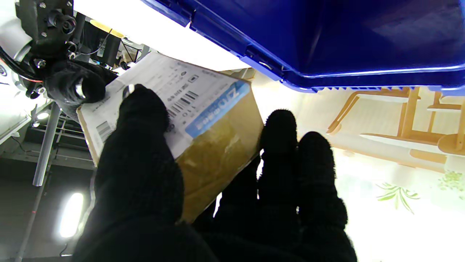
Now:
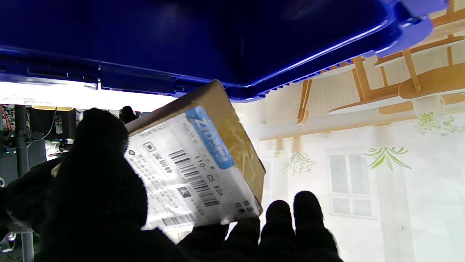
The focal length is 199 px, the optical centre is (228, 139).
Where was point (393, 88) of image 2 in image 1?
[435, 136]
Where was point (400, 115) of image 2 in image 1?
[429, 163]
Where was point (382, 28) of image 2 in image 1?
[459, 70]
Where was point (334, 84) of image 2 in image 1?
[378, 110]
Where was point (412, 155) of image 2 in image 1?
[422, 203]
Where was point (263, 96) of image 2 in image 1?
[316, 91]
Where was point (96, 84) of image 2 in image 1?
[187, 22]
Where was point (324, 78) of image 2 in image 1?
[372, 101]
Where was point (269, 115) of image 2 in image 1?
[301, 115]
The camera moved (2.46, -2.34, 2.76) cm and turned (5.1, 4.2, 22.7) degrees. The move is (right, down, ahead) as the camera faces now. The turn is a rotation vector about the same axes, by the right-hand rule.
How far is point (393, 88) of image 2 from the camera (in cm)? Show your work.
Match in image 1: (435, 136)
Lens distortion: small
Corrected for the turn = (435, 136) rotated by (-5.1, -4.2, -22.7) degrees = (392, 82)
Shift in y = 82 - 88 = -6 px, too small to triangulate
Depth by eye: about 46.7 cm
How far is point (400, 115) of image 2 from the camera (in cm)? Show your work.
Match in image 1: (429, 163)
Lens distortion: small
Corrected for the turn = (429, 163) rotated by (-5.1, -4.2, -22.7) degrees = (399, 107)
Shift in y = 107 - 115 = -8 px, too small to triangulate
Depth by eye: about 44.6 cm
